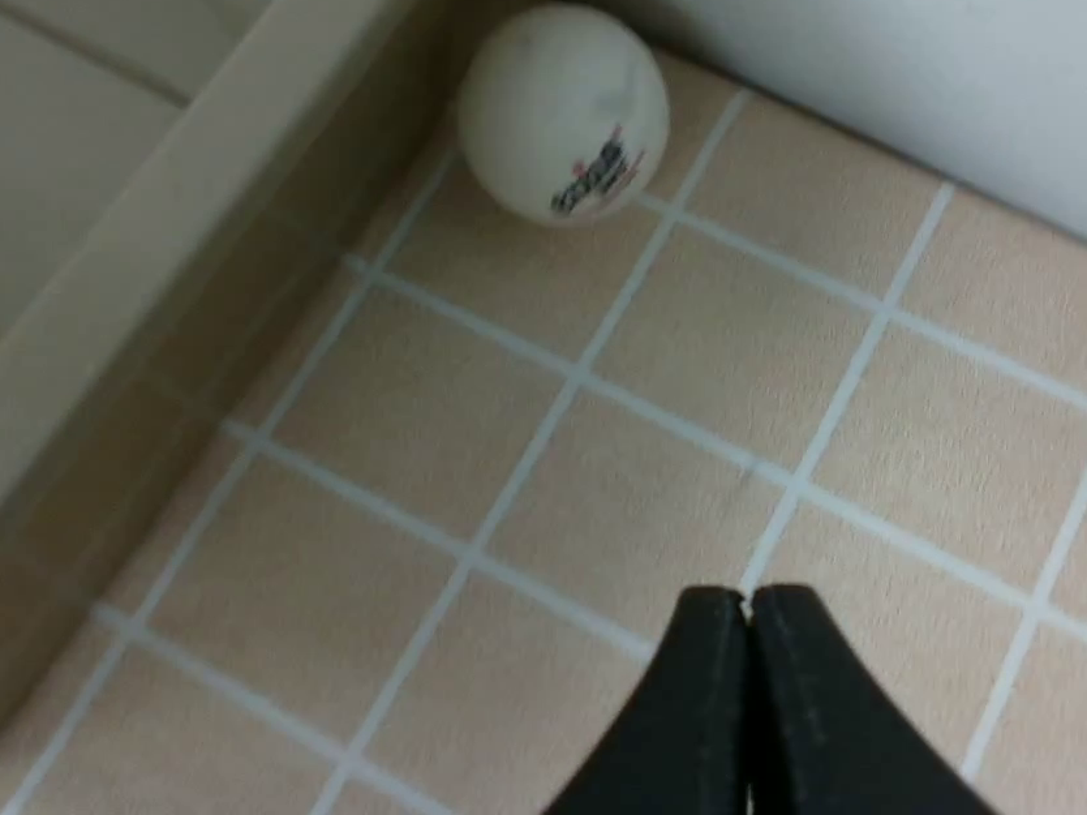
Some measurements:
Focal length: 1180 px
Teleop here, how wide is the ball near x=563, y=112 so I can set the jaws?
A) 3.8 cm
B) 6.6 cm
A) 3.8 cm

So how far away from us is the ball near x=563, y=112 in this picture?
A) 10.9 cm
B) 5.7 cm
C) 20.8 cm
C) 20.8 cm

